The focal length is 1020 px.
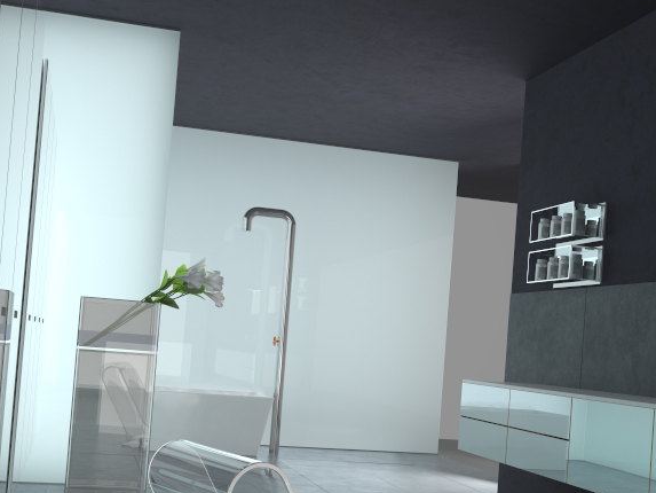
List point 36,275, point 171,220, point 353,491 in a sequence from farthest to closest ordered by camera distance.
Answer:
point 171,220, point 353,491, point 36,275

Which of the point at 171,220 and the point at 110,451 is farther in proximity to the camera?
the point at 171,220

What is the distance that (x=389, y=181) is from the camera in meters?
13.0

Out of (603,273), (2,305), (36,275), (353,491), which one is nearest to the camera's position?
(2,305)

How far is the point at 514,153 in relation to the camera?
1244 cm

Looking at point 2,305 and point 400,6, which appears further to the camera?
point 400,6

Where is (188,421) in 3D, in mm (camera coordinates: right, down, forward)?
(-1517, 1897, 10953)

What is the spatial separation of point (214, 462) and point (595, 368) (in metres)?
4.75

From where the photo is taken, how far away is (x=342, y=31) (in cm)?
828

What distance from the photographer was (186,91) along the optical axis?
10.7m

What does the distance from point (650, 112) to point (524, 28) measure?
1265 mm

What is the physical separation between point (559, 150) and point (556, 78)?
65 cm

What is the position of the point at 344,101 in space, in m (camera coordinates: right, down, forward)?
(0.17, -1.48, 10.56)

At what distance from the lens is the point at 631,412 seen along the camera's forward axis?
5.53m

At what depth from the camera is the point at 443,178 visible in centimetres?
1313

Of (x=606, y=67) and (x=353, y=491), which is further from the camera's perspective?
(x=353, y=491)

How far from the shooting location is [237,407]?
11089 mm

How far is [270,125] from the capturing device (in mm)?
11994

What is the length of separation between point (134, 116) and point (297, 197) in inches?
174

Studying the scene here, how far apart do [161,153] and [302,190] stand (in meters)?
4.34

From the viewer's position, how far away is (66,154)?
8284mm

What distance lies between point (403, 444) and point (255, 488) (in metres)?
9.51

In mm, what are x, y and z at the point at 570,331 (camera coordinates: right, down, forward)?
(1897, 666, 7872)
